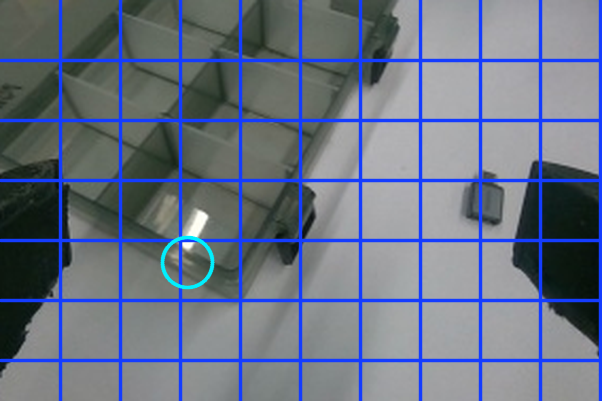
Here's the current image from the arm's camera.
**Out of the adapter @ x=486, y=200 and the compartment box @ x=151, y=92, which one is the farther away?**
compartment box

